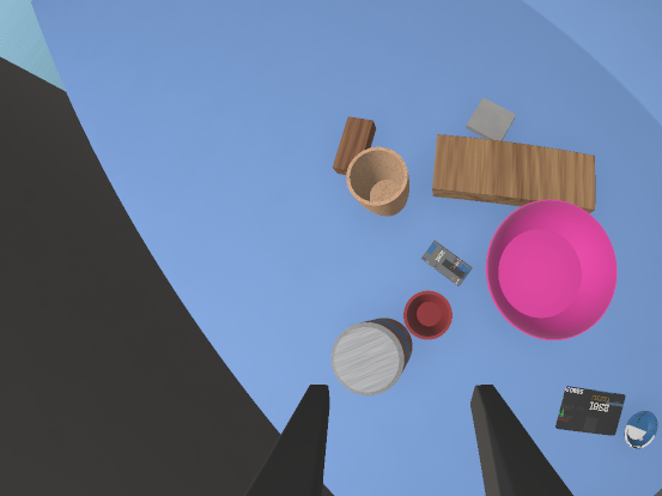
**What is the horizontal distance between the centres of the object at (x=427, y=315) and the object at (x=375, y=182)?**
0.148m.

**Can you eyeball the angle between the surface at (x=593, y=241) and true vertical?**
18°.

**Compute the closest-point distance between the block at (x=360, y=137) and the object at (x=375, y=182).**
0.012m.

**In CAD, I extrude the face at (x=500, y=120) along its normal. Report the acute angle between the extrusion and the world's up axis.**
0°.

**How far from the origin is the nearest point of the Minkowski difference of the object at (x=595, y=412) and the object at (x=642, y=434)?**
0.011m.

